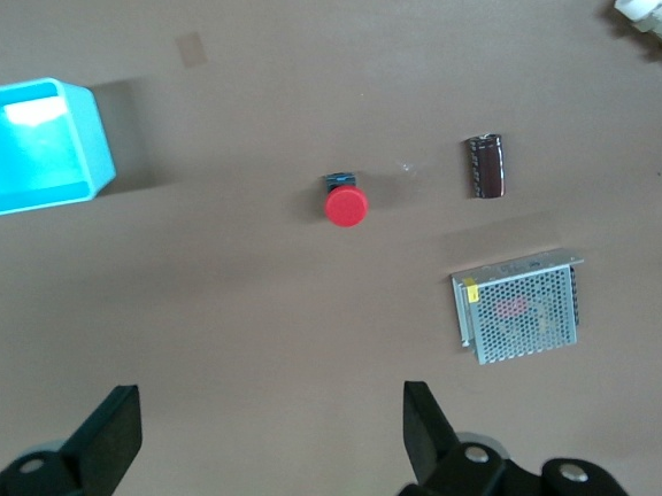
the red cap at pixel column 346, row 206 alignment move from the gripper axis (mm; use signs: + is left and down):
[-50, -58]
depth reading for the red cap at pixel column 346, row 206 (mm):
404
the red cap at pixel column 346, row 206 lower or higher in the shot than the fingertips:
higher
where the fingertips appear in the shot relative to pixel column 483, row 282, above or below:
below
